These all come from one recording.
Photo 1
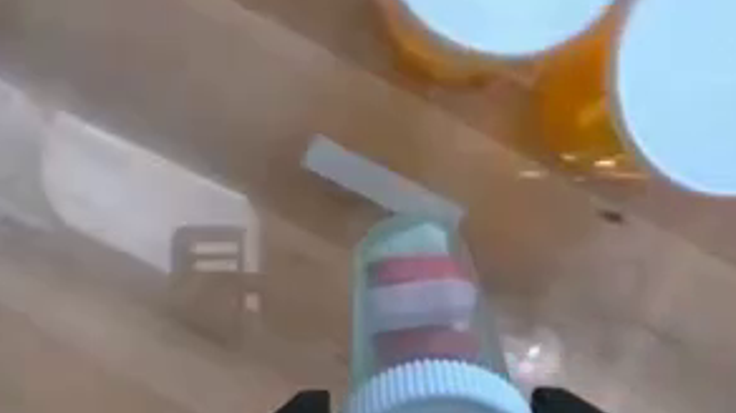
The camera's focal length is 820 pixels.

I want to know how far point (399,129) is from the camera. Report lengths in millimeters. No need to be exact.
219mm
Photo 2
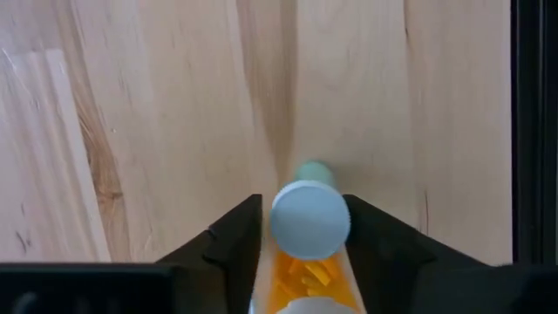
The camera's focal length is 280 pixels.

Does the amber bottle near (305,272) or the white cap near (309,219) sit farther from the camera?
the amber bottle
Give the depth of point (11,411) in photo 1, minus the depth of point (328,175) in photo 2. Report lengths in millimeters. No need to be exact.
74mm
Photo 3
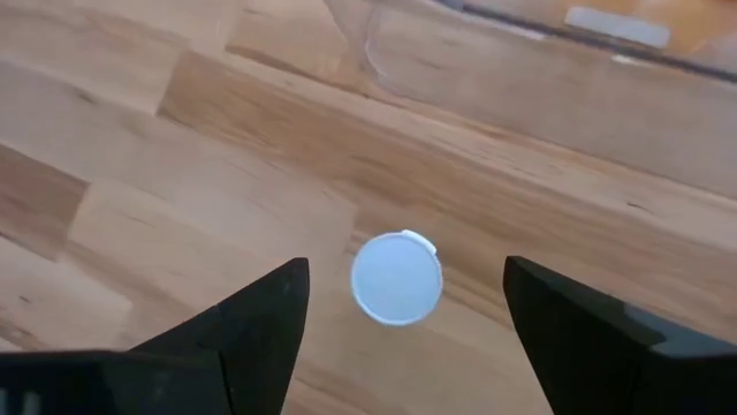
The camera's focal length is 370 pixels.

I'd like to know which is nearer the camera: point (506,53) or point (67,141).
point (506,53)
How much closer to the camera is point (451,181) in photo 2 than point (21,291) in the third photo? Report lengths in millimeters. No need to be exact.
40mm
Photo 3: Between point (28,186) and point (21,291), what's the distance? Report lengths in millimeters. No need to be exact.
56mm
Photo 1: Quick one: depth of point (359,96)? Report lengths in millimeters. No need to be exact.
218mm
